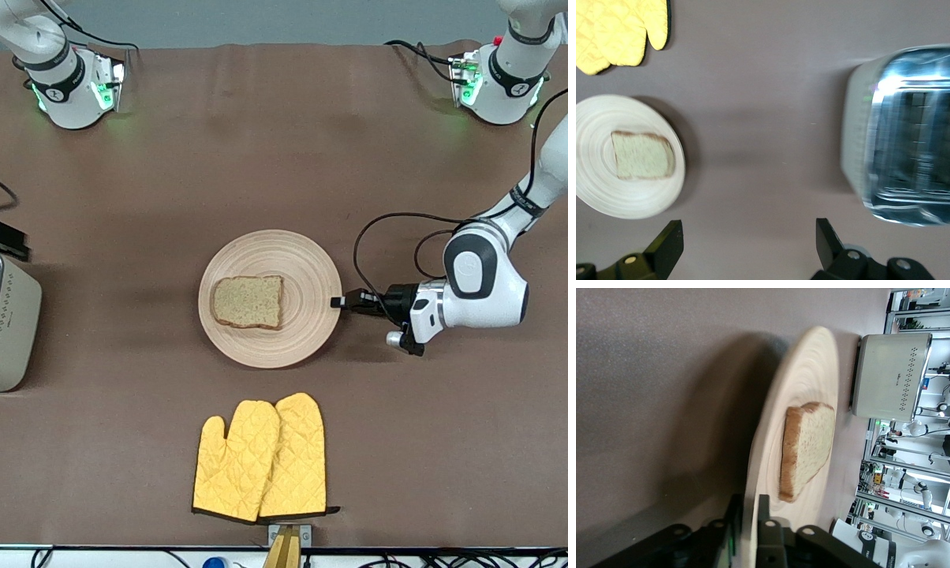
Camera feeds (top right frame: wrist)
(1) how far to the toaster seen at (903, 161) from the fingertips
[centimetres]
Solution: 26.0
